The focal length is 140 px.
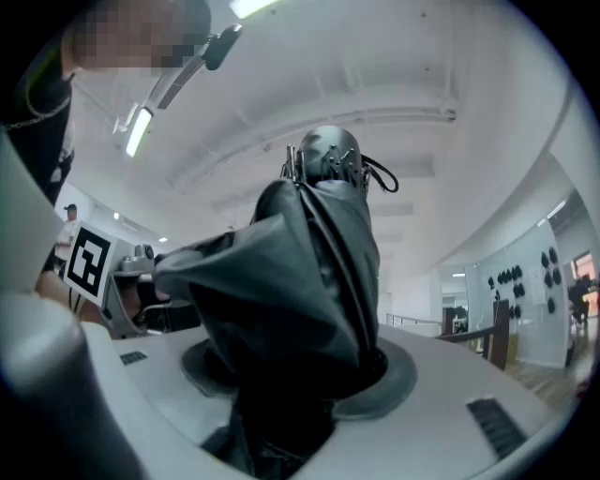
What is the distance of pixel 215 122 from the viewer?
1414 millimetres

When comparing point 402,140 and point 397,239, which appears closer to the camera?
point 402,140

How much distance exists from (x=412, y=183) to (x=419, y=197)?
1.908 feet

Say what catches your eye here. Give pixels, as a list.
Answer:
- umbrella (314, 268)

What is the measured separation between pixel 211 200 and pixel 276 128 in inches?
112.27

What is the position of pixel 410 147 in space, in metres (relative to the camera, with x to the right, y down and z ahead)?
(1.700, -1.474, 1.609)

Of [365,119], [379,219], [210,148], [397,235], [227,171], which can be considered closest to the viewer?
[365,119]

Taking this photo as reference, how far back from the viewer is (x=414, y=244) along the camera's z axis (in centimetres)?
316.6

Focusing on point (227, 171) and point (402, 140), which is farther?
point (227, 171)

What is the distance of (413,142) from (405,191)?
3.908 ft

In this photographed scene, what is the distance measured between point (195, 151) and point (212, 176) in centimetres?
69.9

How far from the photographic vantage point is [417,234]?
2.942 metres

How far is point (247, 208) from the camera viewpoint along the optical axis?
11.468 feet

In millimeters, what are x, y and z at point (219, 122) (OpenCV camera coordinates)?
(-1091, -1646, 1426)

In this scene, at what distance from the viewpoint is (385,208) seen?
3217 millimetres

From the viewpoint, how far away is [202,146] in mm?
1776

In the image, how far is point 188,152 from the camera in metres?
1.842

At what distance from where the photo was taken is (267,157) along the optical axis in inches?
85.80
